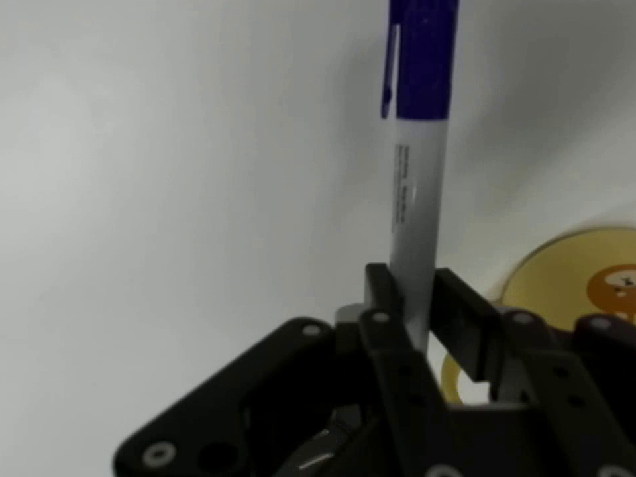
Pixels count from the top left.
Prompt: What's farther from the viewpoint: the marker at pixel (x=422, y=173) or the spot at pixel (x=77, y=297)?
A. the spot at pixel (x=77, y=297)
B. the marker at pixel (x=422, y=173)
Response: A. the spot at pixel (x=77, y=297)

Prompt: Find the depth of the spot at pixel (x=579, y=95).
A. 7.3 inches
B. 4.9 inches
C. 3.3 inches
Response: A. 7.3 inches

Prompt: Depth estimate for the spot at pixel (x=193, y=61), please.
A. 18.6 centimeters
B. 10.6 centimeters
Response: A. 18.6 centimeters

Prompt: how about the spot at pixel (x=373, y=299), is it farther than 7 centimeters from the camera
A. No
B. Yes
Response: B. Yes

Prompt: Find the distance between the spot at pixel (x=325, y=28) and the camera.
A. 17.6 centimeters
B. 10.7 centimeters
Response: A. 17.6 centimeters

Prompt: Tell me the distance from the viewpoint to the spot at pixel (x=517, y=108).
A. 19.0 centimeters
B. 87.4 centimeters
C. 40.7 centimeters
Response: A. 19.0 centimeters

